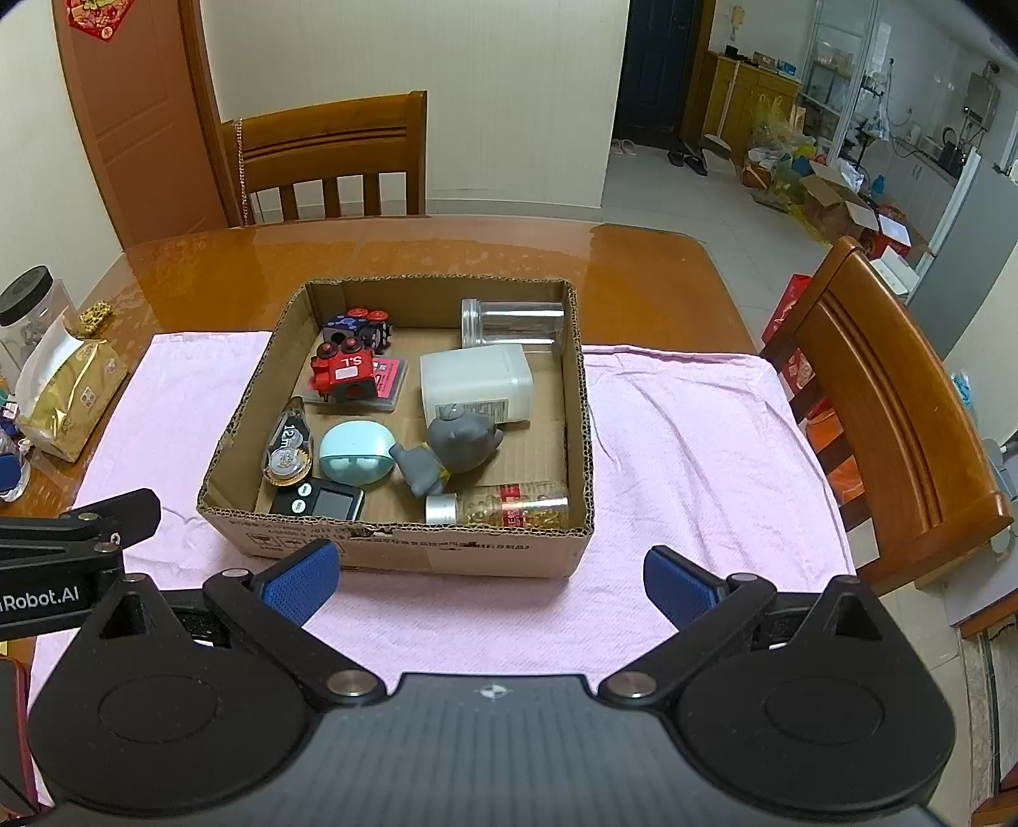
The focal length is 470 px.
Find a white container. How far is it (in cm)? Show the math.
Location: (489, 380)
Edges: (422, 391), (532, 380)
Size in the image = √((532 − 422)² + (391 − 380)²) = 111 px
True size ≈ 8.1 cm
Distance = focal length × true size / size in the image = 470 × 8.1 / 111 = 34.3 cm
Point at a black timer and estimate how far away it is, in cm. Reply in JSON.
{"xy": [316, 498], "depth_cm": 32.7}
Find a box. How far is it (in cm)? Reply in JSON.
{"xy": [390, 535], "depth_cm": 26.3}
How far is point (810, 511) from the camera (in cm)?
34.9
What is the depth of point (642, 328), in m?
0.48
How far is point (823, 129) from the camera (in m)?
2.44
